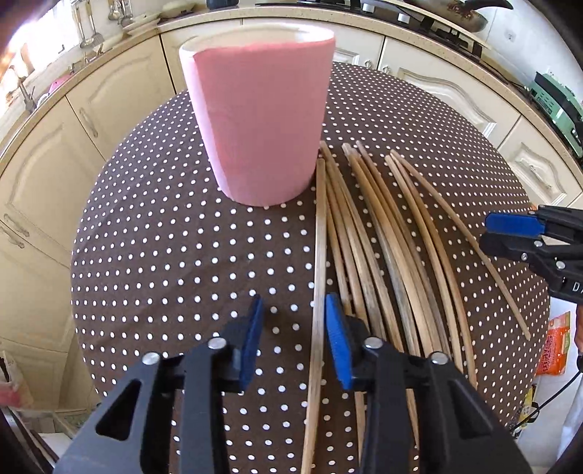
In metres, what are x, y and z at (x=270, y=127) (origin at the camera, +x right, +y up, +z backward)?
(-0.011, 0.054, -0.093)

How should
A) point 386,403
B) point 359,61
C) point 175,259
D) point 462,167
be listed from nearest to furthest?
point 386,403
point 175,259
point 462,167
point 359,61

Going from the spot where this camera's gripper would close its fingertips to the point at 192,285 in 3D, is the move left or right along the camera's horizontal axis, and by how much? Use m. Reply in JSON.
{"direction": "left", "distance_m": 0.057}

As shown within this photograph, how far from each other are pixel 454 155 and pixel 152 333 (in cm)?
30.0

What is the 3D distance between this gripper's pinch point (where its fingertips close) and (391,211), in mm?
86

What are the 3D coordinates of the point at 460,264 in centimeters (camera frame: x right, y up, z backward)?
(11.8, -1.4, -12.6)

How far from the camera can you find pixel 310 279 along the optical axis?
0.396 ft

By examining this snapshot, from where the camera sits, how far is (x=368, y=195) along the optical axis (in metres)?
0.139

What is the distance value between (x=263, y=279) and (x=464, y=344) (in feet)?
0.436

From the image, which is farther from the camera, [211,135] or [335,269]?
[335,269]

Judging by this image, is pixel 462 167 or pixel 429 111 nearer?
pixel 462 167

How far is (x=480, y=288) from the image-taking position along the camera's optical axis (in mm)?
119

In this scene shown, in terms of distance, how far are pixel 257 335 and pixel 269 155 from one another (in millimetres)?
85

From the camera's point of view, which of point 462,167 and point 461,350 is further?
point 462,167

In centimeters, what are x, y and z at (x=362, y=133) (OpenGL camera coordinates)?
(6.2, 10.0, -17.9)

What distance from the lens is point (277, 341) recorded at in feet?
0.352

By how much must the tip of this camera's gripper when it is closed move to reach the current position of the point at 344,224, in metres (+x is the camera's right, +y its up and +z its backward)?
(0.031, 0.046, -0.001)

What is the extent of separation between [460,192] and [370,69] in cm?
26.0

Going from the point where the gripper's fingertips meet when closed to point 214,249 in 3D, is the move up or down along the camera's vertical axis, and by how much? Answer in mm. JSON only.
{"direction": "up", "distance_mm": 31}

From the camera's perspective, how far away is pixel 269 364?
10.0 centimetres

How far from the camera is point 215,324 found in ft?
0.358

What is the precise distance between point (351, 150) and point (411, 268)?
10.0 centimetres

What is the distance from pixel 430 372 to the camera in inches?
2.26

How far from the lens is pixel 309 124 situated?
0.332 feet

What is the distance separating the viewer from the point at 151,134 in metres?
0.174

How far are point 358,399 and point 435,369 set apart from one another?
5.2 cm

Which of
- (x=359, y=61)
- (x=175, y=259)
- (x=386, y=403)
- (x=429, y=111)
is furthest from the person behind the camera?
(x=359, y=61)
